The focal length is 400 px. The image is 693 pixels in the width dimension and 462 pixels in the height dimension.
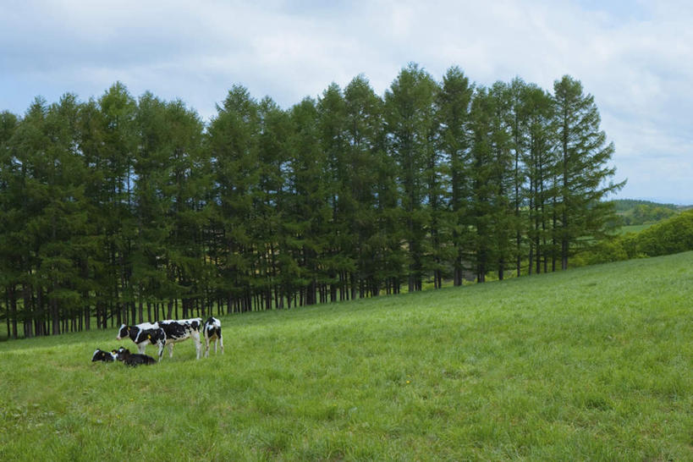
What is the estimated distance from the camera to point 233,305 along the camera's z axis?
3397 cm

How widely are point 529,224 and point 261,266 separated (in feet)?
77.6

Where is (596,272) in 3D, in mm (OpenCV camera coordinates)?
(16586, 2774, 26484)

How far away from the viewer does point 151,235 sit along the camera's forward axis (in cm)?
2534

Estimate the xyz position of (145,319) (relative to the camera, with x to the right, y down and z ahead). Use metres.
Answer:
(-22.38, 9.87, 44.62)

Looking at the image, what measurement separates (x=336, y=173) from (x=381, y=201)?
4.45 m

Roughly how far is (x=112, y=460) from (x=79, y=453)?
437 millimetres

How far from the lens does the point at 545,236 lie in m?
36.8

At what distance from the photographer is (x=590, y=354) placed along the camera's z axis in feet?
24.3

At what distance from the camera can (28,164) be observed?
24.6 meters

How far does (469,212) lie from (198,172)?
22.2m

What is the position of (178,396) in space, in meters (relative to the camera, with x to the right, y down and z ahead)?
(-2.85, 2.82, 6.81)

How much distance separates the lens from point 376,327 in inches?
478

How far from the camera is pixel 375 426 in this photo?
5227 millimetres

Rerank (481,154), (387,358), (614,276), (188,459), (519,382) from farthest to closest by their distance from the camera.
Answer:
(481,154), (614,276), (387,358), (519,382), (188,459)

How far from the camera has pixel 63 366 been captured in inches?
386

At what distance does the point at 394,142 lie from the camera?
32.6 meters

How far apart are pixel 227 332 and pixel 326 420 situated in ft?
34.7

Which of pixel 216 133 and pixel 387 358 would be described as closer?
pixel 387 358

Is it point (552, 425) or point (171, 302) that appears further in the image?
point (171, 302)

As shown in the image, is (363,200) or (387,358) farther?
(363,200)

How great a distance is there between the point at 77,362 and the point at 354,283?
24390 mm

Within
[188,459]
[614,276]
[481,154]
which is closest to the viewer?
[188,459]
